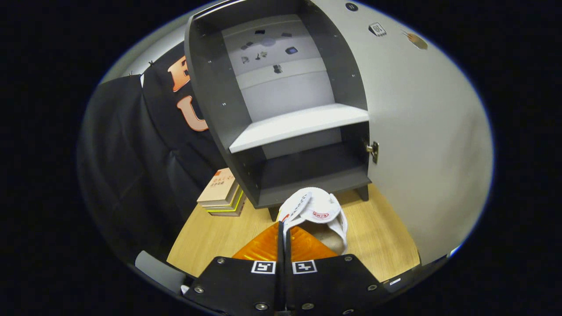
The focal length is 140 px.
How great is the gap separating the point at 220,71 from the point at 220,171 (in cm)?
52.9

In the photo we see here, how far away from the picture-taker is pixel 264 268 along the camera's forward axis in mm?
60

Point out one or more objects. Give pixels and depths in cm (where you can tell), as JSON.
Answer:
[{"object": "cabinet", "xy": [206, 87], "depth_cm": 23.7}, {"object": "metal hinge", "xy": [373, 151], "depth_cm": 29.4}, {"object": "pale shelf", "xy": [298, 125], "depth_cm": 30.8}, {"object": "white shoe", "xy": [318, 213]}, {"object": "desk", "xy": [206, 237], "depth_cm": 43.6}]

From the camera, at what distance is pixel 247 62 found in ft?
1.29

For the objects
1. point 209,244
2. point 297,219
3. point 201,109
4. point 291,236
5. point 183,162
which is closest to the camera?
point 291,236

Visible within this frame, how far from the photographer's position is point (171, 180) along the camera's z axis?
29.01 inches

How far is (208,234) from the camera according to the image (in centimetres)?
44.8

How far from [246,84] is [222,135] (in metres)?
0.31

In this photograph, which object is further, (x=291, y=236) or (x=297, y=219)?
(x=297, y=219)

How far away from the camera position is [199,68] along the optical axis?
0.20 m

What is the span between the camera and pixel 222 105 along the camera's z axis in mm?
300

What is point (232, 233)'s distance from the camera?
0.44 meters

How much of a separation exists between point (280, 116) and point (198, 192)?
0.82 m

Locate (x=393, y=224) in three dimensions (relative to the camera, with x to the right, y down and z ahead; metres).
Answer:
(0.311, 0.202, 0.289)

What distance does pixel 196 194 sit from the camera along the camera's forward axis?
2.798 feet

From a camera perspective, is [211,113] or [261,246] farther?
[211,113]

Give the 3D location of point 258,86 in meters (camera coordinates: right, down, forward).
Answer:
(-0.095, -0.323, 0.447)

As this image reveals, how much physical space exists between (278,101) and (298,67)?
0.17m
